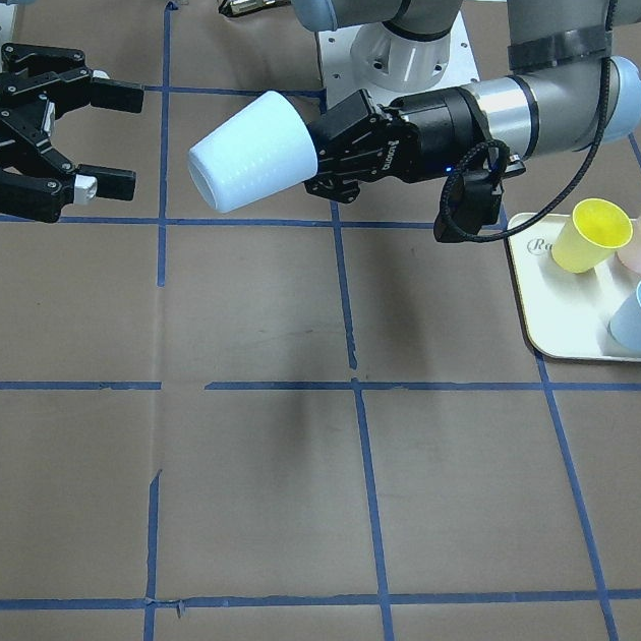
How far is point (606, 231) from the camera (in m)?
0.931
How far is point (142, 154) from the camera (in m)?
1.028
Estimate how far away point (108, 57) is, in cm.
112.1
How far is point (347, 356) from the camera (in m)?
0.882
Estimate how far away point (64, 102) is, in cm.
51.2
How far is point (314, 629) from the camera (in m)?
0.727
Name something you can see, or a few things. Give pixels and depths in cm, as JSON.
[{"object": "cream plastic tray", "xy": [566, 315], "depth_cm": 91.6}, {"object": "yellow plastic cup", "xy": [588, 238], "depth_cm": 89.9}]
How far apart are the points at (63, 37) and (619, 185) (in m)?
0.879
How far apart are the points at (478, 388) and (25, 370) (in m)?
0.552
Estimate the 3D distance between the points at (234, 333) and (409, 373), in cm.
22.2
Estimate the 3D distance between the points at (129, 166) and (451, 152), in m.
0.535
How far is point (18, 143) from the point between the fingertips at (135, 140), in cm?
8.1
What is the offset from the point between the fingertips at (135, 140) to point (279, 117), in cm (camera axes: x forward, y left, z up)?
4.7, -10.5, 2.7
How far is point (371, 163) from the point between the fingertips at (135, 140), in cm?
22.4
